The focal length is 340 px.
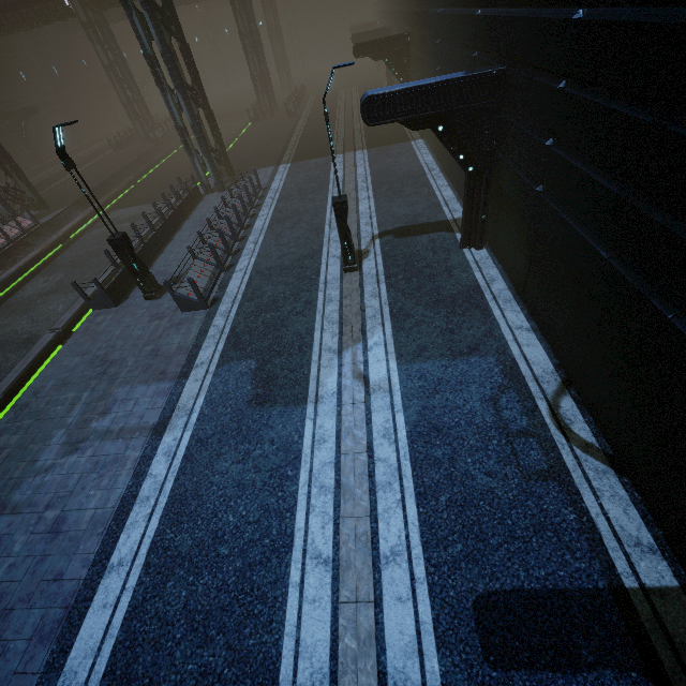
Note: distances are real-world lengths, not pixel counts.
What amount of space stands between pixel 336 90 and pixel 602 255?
45242mm

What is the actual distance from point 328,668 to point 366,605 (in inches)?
35.8

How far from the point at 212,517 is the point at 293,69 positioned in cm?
7753

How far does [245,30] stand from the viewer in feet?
106

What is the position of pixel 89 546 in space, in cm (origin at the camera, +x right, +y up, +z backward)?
(-493, -395, -667)

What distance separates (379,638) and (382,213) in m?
14.1

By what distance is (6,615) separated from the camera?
6.04m

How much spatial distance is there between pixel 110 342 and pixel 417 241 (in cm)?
1125

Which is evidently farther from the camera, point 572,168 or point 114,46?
point 114,46

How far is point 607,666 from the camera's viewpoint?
4.44 metres

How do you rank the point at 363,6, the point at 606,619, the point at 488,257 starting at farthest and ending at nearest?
1. the point at 363,6
2. the point at 488,257
3. the point at 606,619

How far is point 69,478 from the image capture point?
7867 mm

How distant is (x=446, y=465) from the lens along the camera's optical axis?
664 centimetres

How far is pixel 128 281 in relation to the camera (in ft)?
45.3

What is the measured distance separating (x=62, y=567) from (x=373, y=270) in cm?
1074

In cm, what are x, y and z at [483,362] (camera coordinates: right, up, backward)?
(339, -48, -826)

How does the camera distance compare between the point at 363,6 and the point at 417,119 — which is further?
the point at 363,6

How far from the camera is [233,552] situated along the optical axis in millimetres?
6160

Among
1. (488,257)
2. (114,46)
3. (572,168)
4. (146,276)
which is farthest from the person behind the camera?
(114,46)

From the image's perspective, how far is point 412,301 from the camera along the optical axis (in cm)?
1035

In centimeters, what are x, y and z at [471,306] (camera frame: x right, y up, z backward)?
(365, 105, -978)

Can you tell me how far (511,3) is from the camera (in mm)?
8648

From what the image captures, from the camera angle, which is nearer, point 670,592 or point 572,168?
point 670,592
